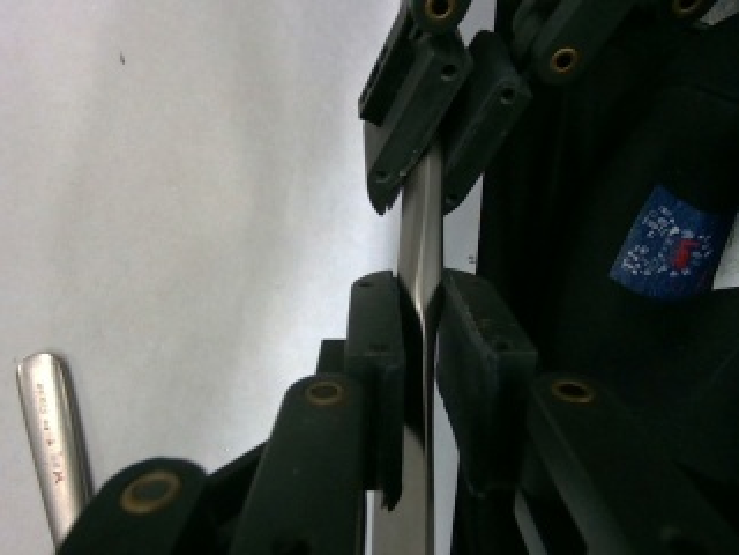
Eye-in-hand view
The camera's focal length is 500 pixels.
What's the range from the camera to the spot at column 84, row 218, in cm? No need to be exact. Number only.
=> 16
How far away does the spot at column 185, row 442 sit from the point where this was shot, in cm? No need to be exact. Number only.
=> 16
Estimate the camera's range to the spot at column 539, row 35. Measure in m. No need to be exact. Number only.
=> 0.09
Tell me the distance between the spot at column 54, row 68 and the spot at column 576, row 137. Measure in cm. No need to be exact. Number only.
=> 21
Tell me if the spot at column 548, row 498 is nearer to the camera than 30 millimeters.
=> No.
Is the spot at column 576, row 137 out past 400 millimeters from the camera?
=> No.
